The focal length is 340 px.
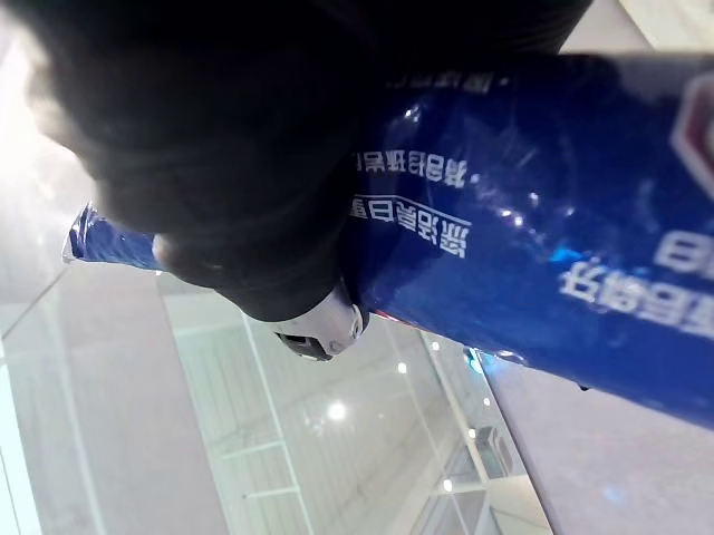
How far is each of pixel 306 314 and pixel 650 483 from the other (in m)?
0.474

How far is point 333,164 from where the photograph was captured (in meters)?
0.065

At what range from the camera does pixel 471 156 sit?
6.2cm

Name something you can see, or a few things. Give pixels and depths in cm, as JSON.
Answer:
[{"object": "tube", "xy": [558, 256], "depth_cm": 5.8}]

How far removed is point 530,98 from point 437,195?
0.022 metres

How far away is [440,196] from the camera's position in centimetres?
6.8

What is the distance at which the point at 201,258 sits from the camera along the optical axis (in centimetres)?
6.5

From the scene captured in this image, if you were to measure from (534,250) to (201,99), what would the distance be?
0.058 meters

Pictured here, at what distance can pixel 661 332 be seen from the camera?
5.3 cm

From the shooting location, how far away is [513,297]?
66 millimetres

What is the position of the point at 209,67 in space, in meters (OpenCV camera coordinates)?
(-0.017, -0.026, 0.041)

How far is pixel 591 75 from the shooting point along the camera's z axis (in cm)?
5.1

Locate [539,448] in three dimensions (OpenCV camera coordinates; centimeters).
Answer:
(23.1, 20.4, 41.0)

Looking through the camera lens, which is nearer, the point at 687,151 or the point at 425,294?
the point at 687,151

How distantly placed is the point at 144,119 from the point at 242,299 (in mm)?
46

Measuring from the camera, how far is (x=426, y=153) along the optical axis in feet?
0.220

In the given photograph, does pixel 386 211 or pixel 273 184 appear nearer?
pixel 273 184
